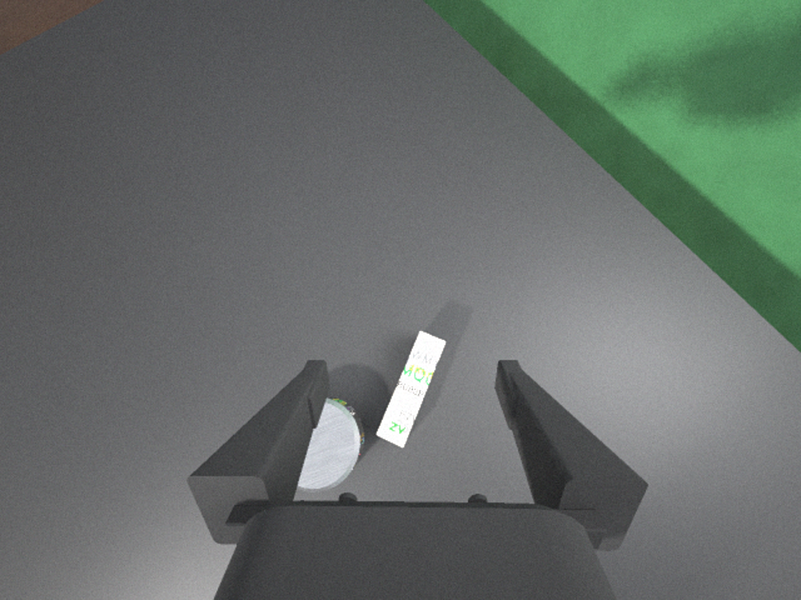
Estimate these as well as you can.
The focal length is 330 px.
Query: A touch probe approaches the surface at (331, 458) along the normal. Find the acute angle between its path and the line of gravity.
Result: 0°
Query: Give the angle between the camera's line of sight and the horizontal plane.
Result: 75°
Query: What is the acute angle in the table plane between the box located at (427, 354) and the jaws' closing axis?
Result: 67°
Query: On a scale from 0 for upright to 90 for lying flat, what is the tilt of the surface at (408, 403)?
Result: 90°
